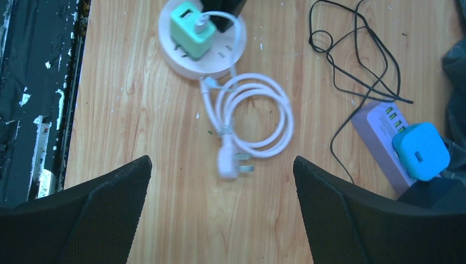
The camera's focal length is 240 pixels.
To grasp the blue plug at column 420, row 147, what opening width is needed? 5.9 centimetres
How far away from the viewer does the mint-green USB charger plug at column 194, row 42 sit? 22.1 centimetres
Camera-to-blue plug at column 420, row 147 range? 29.3 centimetres
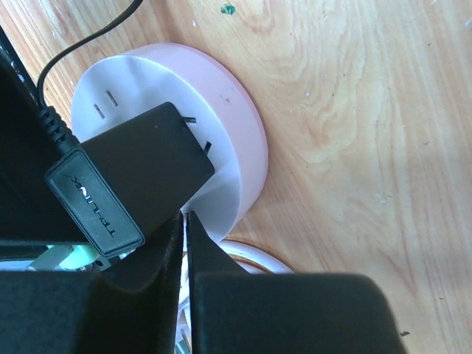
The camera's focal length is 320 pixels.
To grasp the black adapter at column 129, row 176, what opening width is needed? 3.4 centimetres
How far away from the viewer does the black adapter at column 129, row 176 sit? 9.9 centimetres
